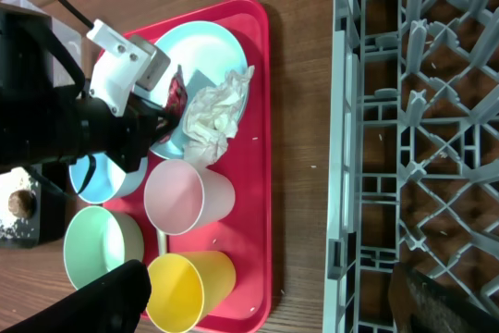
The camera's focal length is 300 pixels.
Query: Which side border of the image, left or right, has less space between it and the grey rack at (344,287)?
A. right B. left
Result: A.
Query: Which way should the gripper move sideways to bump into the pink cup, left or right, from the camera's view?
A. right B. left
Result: B.
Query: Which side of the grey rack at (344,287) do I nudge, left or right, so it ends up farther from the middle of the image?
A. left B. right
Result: A.
